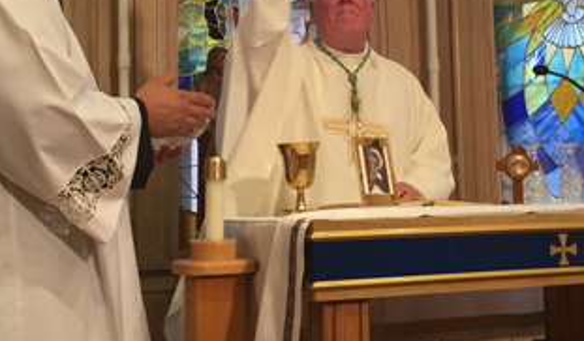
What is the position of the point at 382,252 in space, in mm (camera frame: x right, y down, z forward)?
(233, 210, 2212)

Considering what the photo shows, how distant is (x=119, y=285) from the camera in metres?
2.52

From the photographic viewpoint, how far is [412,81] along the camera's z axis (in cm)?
390

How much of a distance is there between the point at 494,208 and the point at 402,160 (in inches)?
48.6

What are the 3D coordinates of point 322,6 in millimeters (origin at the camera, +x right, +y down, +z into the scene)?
(134, -731, 3800)

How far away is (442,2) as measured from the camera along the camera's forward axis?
467 cm

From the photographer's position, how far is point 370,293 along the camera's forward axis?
2209 millimetres

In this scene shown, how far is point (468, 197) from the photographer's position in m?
4.51

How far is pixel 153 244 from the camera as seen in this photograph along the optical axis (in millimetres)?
4092

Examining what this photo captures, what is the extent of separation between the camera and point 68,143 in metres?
2.25

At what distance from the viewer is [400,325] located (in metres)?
3.18

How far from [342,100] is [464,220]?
4.70 feet

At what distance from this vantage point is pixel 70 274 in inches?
92.5

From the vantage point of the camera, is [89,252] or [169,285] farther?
[169,285]

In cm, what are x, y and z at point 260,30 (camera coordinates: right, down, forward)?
(-12, -55, 337)

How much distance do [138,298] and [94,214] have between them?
16.9 inches

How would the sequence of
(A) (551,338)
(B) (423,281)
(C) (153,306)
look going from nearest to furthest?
(B) (423,281) → (A) (551,338) → (C) (153,306)

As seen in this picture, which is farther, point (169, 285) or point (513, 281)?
point (169, 285)

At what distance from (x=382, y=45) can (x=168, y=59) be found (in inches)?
45.6

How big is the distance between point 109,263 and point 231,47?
1316mm

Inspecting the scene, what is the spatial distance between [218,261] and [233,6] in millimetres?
2164

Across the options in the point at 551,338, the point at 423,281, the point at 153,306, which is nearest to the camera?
the point at 423,281

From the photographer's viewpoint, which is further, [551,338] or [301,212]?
[551,338]
